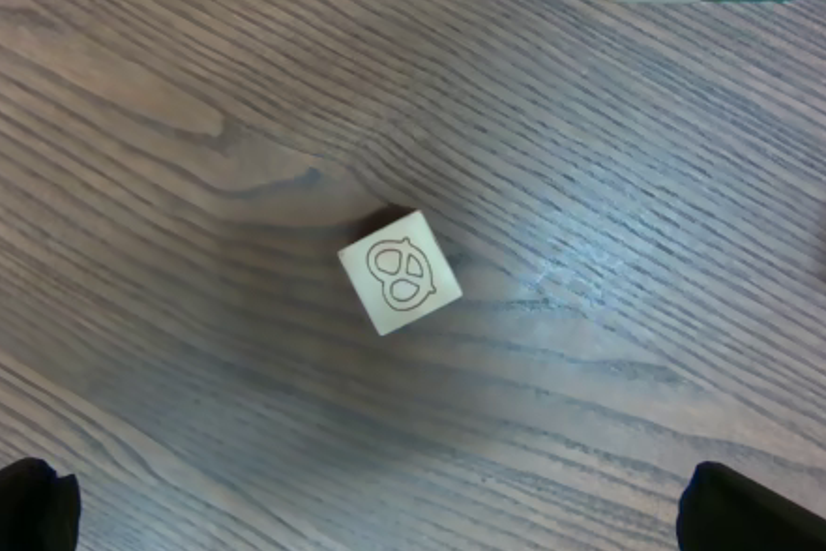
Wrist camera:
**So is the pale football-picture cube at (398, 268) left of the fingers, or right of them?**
Right.

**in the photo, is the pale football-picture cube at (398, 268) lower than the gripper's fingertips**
No.

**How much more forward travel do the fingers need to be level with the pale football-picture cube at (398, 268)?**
0.102 meters.

